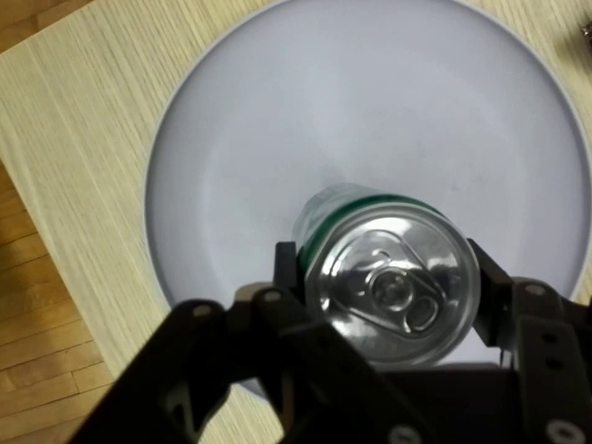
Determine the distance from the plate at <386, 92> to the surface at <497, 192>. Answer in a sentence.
The estimated distance from the surface at <497, 192> to the plate at <386, 92> is 90mm.
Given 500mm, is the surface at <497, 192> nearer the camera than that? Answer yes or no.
yes
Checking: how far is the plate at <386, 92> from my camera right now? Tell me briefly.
The plate at <386, 92> is at a depth of 273mm.
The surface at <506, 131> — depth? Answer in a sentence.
The z-distance from the camera to the surface at <506, 131> is 267mm.
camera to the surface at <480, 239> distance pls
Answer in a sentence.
Judging by eye, the surface at <480, 239> is 277mm from the camera.
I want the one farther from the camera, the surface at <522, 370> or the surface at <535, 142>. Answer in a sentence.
Between the surface at <522, 370> and the surface at <535, 142>, the more distant from the lens is the surface at <535, 142>.
